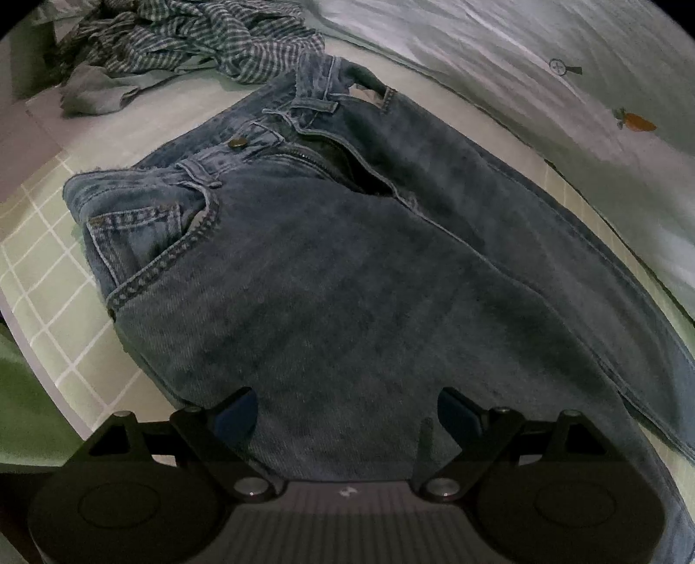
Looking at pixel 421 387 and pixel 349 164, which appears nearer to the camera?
pixel 421 387

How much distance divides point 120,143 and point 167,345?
0.22 m

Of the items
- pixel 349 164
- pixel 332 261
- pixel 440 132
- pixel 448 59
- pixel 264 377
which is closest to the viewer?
pixel 264 377

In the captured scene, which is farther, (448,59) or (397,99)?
(448,59)

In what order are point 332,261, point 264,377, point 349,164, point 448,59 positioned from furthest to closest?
point 448,59, point 349,164, point 332,261, point 264,377

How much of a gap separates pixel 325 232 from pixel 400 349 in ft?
0.27

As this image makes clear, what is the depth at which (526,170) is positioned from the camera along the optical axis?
1.249 feet

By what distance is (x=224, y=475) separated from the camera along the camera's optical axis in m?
0.06

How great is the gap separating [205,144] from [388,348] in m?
0.21

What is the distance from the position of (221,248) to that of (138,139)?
18.5cm

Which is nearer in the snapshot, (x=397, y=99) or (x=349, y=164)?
(x=349, y=164)

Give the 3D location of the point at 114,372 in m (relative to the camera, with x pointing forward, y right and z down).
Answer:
(0.144, -0.133, 0.036)

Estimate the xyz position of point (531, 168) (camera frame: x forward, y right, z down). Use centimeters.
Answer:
(39.1, 26.4, -20.5)

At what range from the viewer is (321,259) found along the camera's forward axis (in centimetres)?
18.2

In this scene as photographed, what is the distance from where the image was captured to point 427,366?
17.7cm

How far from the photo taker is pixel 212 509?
0.05m

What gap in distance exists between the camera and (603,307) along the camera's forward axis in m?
0.27

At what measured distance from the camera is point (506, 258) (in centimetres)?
23.5

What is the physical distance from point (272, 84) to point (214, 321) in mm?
276

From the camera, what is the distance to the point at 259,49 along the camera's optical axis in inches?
9.90

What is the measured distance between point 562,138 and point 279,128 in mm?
424

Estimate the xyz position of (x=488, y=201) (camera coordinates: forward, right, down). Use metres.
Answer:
(0.258, 0.121, -0.094)

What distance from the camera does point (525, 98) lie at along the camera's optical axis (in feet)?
1.19
